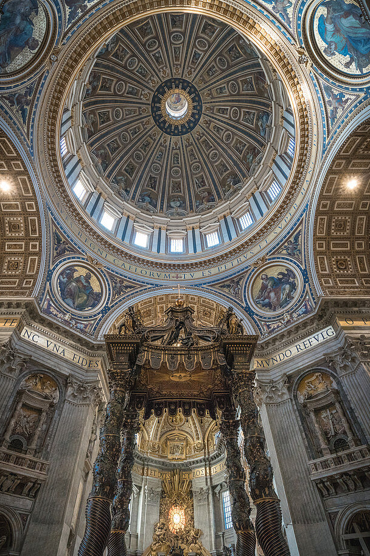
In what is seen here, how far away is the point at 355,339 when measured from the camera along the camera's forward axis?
43.9 ft

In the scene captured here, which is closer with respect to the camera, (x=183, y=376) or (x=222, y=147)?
(x=183, y=376)

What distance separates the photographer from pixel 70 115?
60.0ft

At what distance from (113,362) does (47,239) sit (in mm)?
9534

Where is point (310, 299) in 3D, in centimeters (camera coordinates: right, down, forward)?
(575, 97, 1626)

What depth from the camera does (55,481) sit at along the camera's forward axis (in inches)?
473

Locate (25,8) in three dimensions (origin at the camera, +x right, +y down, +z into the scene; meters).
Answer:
(-5.06, -8.54, 11.31)

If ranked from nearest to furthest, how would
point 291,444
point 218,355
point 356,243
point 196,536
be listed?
point 218,355 → point 291,444 → point 356,243 → point 196,536

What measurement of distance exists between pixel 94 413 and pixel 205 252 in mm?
10951

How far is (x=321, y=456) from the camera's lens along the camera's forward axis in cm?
1255

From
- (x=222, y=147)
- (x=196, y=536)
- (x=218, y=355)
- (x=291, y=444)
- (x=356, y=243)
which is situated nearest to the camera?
(x=218, y=355)

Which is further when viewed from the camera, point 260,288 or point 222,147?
point 222,147

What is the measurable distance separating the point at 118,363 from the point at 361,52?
11.9 metres

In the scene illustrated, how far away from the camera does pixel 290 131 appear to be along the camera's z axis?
18909mm

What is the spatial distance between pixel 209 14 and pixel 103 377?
1581cm

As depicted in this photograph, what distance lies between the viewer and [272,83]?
754 inches

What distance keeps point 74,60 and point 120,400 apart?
44.0 ft

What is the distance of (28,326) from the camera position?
14470 mm

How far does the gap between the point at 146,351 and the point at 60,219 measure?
33.6ft

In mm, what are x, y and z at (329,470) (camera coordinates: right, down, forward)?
(4832, 6431, 11747)

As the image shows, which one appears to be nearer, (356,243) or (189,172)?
(356,243)

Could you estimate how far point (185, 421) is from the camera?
88.9ft

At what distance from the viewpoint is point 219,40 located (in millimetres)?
21593
